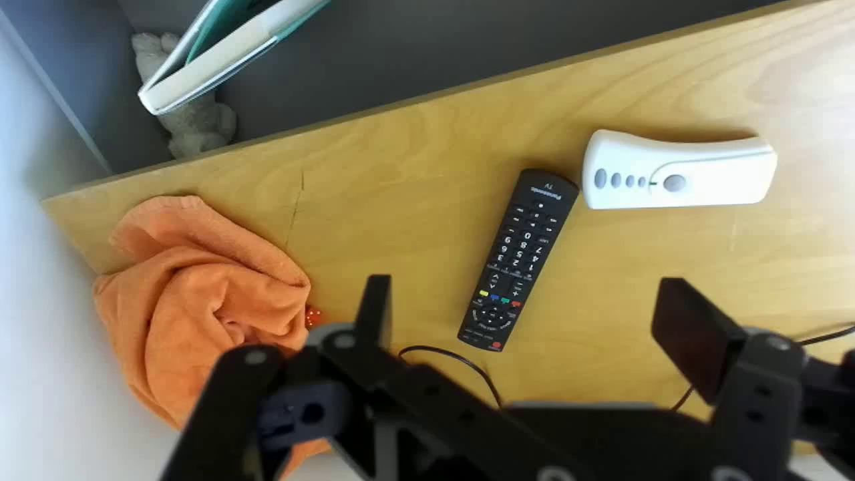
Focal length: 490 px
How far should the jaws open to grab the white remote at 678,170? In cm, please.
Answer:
4.8
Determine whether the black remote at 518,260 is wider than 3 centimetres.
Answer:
Yep.
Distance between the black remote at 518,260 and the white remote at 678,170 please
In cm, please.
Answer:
14.8
